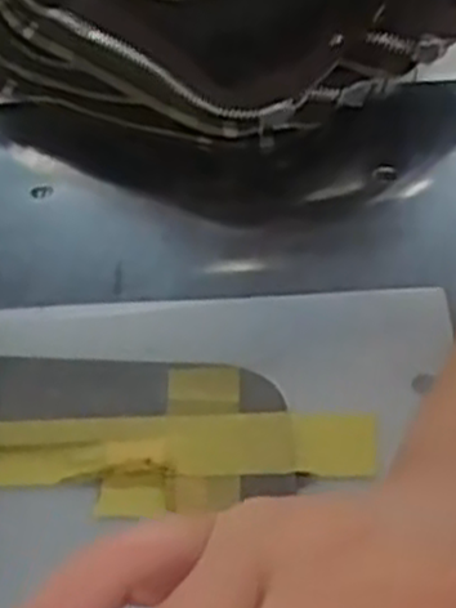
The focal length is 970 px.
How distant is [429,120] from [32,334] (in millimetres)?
214

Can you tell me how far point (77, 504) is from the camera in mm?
310

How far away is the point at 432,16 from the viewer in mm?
406

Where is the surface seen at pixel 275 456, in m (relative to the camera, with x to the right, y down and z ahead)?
(0.015, 0.049, 0.313)

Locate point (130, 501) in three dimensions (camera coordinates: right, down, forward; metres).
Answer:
(-0.031, 0.062, 0.307)

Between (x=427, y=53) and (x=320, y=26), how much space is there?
50 mm

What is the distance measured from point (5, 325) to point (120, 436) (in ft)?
0.232

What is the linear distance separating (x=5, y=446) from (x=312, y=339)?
0.114 m

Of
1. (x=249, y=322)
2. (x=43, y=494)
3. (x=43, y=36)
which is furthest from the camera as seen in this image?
(x=43, y=36)

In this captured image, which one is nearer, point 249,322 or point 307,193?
point 249,322

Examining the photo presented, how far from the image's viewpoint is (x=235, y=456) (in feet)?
1.029

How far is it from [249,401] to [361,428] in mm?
39

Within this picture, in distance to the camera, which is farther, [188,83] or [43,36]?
[43,36]

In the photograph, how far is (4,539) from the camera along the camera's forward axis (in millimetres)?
303

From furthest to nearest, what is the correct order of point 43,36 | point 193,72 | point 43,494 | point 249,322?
point 43,36
point 193,72
point 249,322
point 43,494

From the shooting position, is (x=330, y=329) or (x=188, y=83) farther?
(x=188, y=83)

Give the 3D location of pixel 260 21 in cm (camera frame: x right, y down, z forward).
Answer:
(1.4, -11.7, 40.1)

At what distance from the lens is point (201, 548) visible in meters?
0.187

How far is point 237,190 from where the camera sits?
1.451ft

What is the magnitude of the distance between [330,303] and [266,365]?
40 mm

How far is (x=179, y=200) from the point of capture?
17.32 inches

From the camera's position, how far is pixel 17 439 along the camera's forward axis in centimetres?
32.5

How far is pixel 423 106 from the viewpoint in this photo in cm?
45.2
